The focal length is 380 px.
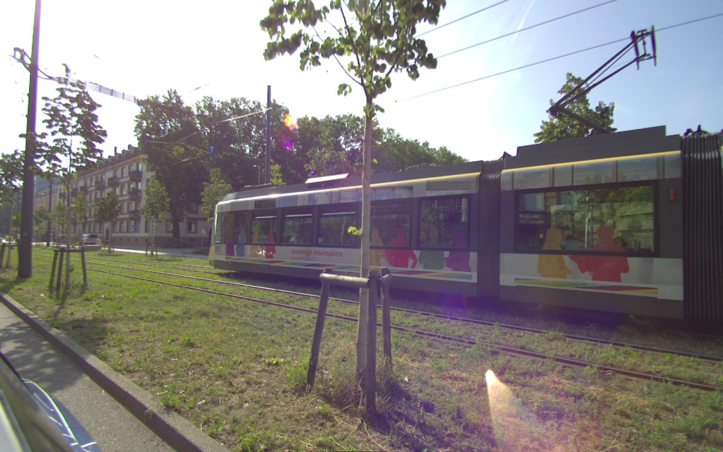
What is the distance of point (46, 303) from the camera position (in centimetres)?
795

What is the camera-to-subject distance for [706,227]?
590 centimetres

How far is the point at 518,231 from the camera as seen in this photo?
302 inches

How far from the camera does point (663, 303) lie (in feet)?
19.9

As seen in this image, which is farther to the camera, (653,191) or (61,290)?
(61,290)

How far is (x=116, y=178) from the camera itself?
229 ft

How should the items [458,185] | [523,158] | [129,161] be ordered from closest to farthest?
1. [523,158]
2. [458,185]
3. [129,161]

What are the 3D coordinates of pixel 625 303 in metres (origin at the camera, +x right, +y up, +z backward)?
(4.59, -1.31, -6.40)

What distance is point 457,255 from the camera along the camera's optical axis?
8470mm

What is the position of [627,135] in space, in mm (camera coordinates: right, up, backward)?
(4952, 1578, -6857)

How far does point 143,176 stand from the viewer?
2392 inches

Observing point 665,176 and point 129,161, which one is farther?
point 129,161

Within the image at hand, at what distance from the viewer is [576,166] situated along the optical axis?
708 centimetres

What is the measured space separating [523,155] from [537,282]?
2592 mm

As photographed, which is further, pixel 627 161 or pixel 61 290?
pixel 61 290

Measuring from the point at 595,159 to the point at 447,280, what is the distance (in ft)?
12.3

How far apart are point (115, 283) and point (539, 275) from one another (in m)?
13.1

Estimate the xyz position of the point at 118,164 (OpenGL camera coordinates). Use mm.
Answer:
(-42925, 10617, -67747)

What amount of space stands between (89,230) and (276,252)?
8570 centimetres

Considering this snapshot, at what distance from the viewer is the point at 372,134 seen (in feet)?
11.1

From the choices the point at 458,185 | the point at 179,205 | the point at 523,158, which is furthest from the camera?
the point at 179,205

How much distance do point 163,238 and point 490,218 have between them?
58426mm

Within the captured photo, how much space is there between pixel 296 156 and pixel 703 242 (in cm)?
5821
